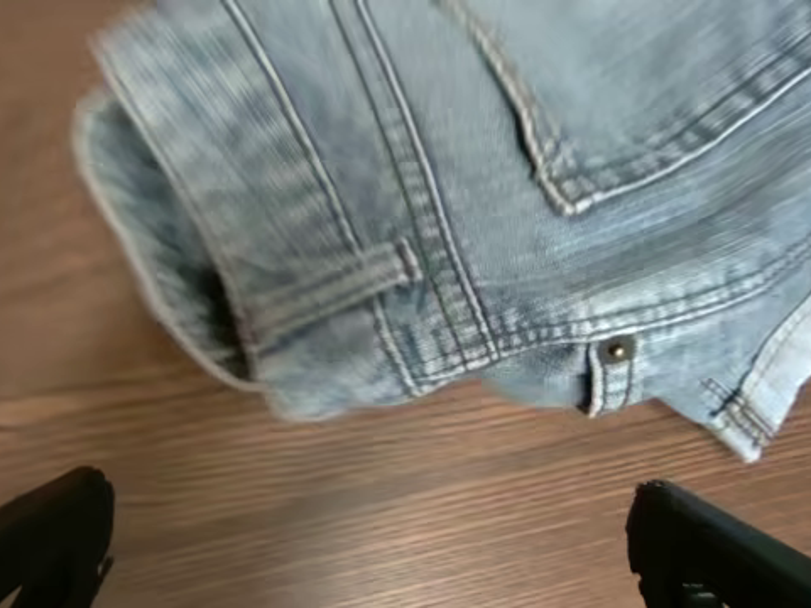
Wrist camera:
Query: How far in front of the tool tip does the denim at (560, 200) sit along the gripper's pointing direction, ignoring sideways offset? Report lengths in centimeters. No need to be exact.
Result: 7
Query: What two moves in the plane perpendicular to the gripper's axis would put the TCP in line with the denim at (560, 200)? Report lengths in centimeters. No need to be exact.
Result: 5 to the right / 3 up
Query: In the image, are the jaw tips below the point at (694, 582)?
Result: no
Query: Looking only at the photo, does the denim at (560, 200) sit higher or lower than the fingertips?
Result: higher
